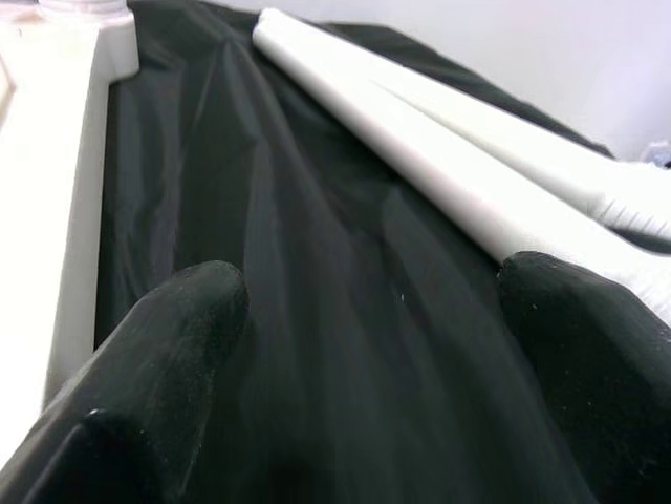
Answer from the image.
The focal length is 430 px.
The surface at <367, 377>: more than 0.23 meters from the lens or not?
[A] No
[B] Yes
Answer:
[A] No
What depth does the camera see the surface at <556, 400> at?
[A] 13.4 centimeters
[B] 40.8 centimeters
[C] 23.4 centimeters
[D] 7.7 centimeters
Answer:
[D] 7.7 centimeters
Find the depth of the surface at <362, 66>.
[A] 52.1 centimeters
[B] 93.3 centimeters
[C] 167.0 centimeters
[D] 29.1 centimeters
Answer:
[D] 29.1 centimeters
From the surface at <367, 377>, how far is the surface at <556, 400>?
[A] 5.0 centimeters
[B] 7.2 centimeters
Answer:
[B] 7.2 centimeters
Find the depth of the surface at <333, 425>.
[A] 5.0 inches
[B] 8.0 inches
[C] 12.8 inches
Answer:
[A] 5.0 inches
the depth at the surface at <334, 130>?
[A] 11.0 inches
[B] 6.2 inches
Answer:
[A] 11.0 inches
